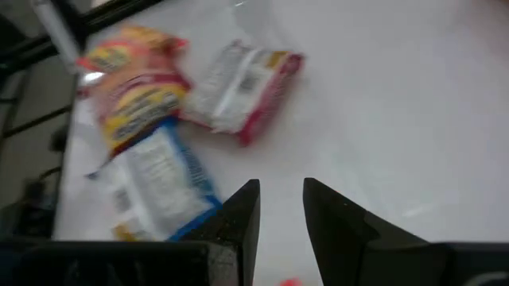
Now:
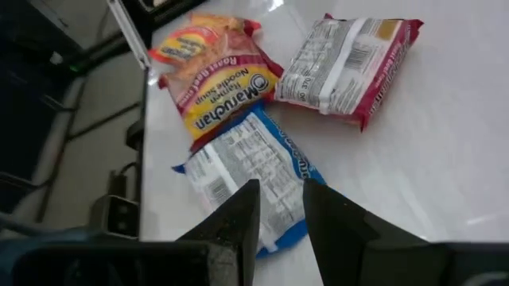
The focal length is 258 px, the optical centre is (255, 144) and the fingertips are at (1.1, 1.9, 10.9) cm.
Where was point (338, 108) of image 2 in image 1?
[228, 127]
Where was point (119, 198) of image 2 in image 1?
[33, 205]
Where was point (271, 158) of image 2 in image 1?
[168, 169]
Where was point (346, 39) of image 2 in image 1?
[239, 67]
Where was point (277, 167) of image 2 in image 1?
[172, 177]
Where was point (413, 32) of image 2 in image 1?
[296, 65]
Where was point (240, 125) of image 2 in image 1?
[147, 139]
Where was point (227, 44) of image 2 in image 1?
[147, 61]
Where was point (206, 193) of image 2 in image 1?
[111, 199]
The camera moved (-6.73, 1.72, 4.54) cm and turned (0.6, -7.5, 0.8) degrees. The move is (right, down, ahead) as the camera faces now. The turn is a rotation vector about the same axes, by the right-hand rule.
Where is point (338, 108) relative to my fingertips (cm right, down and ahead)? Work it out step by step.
In image 1: (228, 127)
Lens distortion: small
Without the rotation = (228, 127) rotated by (-0.6, 7.5, -0.8) degrees = (262, 130)
Disparity in x = 262 - 338 = -76 px
Pixels from centre = 262 - 255 = 7 px
Depth = (focal length · move right - pixels from centre · move ahead) / disparity = (258 · (-6.73) - 7 · 4.54) / (-76) = (-1736.34 - 31.78) / (-76) = -1768.12 / (-76) = 23.3 cm
Right of the camera = (x - centre x) · depth / focal length = (338 - 255) · 23.3 / 258 = 7.5 cm
Down from the camera = (y - centre y) · depth / focal length = (108 - 144) · 23.3 / 258 = -3.3 cm
From the fingertips = (right, down, depth) - fingertips = (7.5, -3.3, 23.3) - (1.1, 1.9, 10.9) = (6.4, -5.2, 12.4) cm
Between the fingers? no
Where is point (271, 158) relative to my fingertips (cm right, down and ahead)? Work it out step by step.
In image 1: (168, 169)
Lens distortion: small
Without the rotation = (168, 169) rotated by (-0.6, 7.5, -0.8) degrees = (205, 172)
Disparity in x = 205 - 271 = -66 px
Pixels from centre = 205 - 255 = -50 px
Depth = (focal length · move right - pixels from centre · move ahead) / disparity = (258 · (-6.73) - (-50) · 4.54) / (-66) = (-1736.34 - (-227)) / (-66) = -1509.34 / (-66) = 22.9 cm
Right of the camera = (x - centre x) · depth / focal length = (271 - 255) · 22.9 / 258 = 1.4 cm
Down from the camera = (y - centre y) · depth / focal length = (158 - 144) · 22.9 / 258 = 1.2 cm
From the fingertips = (right, down, depth) - fingertips = (1.4, 1.2, 22.9) - (1.1, 1.9, 10.9) = (0.3, -0.7, 12.0) cm
Between the fingers? no
